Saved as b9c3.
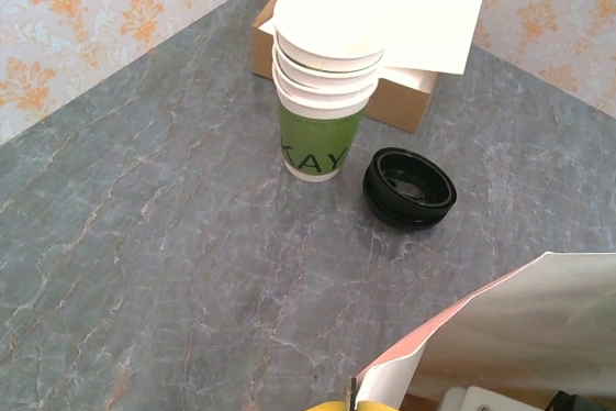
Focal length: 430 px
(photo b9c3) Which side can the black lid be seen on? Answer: right
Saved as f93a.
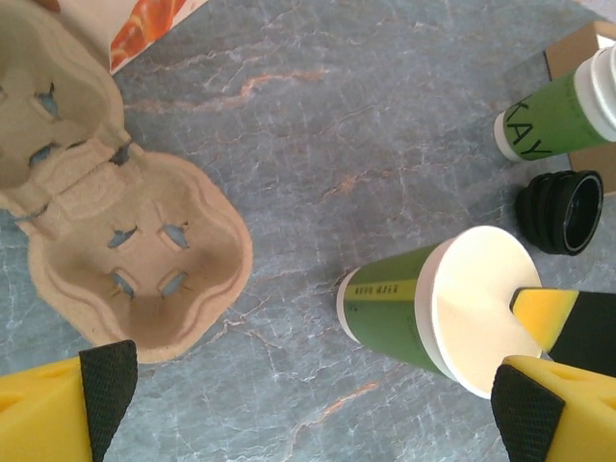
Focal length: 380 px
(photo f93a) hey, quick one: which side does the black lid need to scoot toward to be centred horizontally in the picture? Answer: left
